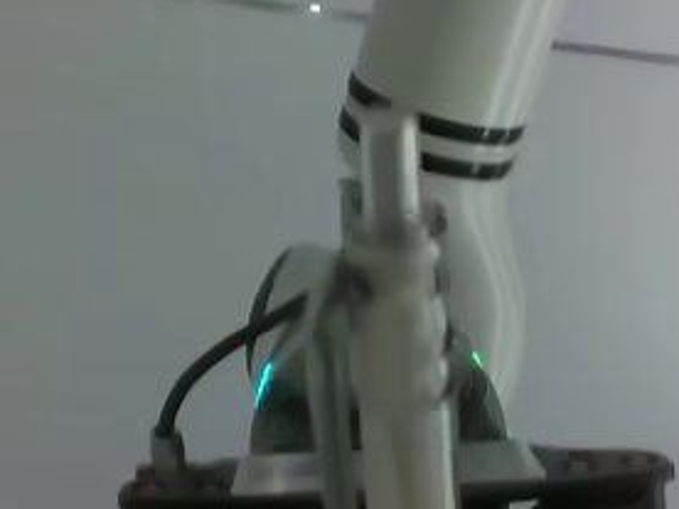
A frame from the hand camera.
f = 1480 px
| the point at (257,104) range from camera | 81 cm. |
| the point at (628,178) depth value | 90 cm. |
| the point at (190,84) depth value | 80 cm. |
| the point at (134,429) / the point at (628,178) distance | 33 cm. |
